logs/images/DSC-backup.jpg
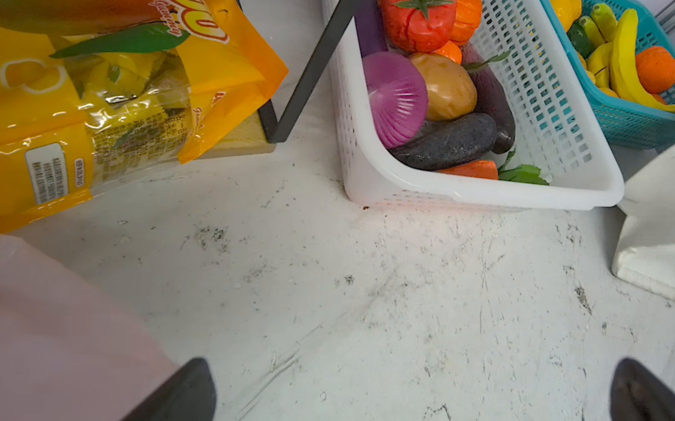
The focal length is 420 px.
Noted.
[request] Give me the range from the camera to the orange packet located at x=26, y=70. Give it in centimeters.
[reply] The depth is 22.8 centimeters.
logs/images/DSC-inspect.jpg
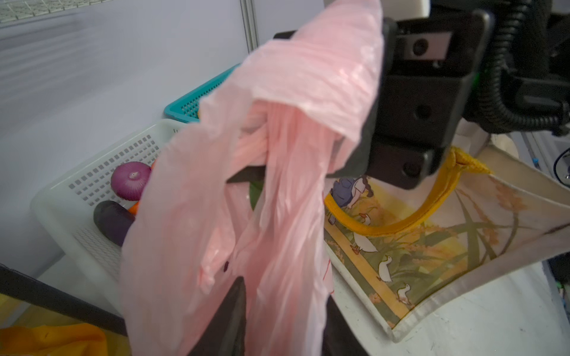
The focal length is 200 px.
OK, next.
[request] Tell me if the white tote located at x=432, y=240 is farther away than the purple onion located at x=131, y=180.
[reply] no
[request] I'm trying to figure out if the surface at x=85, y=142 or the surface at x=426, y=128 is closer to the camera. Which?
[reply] The surface at x=426, y=128 is nearer.
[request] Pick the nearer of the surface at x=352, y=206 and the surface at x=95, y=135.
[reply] Should be the surface at x=352, y=206.
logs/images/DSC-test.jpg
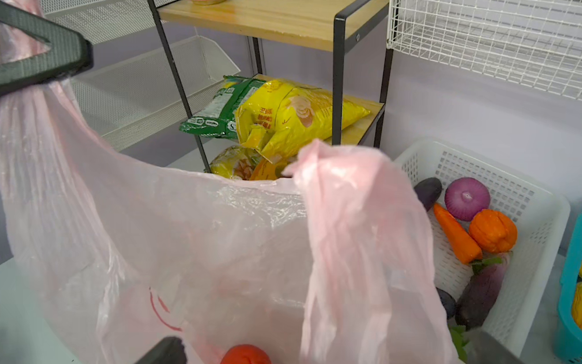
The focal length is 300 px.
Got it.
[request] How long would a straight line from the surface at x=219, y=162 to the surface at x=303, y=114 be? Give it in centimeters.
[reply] Roughly 28.5 centimeters.
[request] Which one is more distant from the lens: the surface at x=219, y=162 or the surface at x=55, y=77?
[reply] Farther: the surface at x=219, y=162
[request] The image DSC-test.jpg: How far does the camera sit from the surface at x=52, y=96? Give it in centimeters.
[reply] It's 18.6 centimeters away.
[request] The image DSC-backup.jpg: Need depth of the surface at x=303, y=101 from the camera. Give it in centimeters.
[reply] It's 28.9 centimeters away.
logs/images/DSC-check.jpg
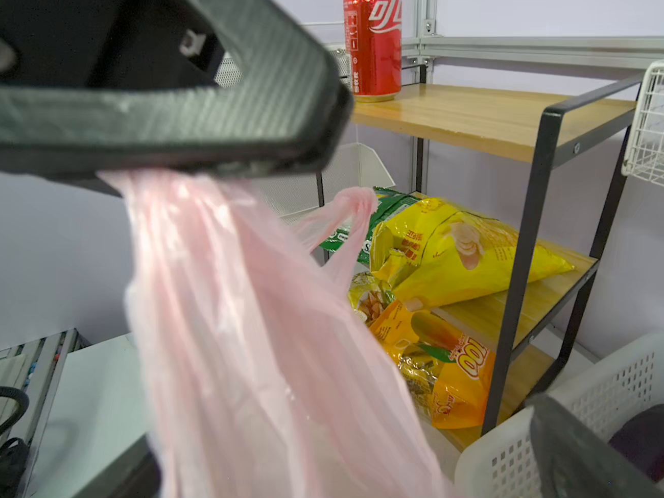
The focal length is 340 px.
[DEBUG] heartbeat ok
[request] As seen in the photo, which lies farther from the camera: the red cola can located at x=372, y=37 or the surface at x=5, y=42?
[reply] The red cola can located at x=372, y=37 is the farther one.
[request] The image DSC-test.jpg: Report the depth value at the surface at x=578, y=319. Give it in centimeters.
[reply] Roughly 36.8 centimeters.
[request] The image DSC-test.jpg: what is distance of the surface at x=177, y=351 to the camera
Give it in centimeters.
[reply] 9.7 centimeters from the camera.
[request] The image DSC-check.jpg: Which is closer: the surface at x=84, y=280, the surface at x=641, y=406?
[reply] The surface at x=641, y=406 is the nearer one.
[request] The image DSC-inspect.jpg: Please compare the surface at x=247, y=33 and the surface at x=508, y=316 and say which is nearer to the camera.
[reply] Pretty sure it's the surface at x=508, y=316.
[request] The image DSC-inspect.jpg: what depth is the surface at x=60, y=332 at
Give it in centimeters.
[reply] The camera is 22.3 centimeters from the surface at x=60, y=332.
